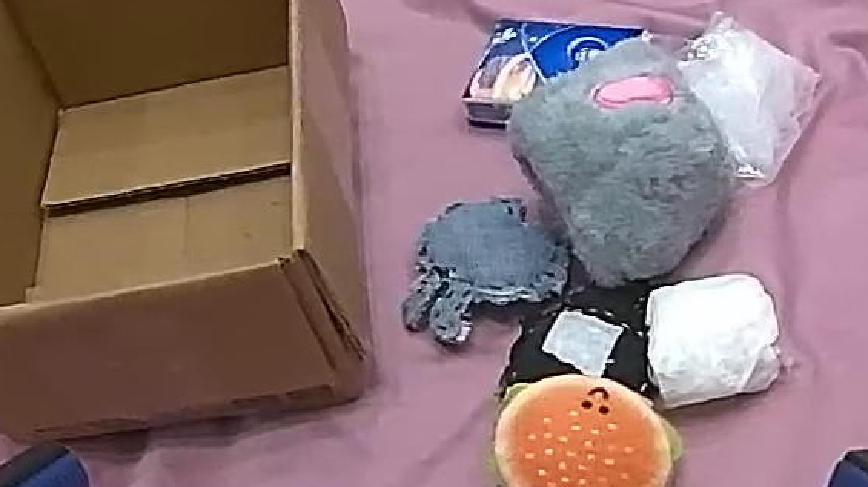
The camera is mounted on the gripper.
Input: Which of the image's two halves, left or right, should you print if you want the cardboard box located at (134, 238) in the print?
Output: left
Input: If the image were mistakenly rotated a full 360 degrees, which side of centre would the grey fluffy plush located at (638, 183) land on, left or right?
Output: right
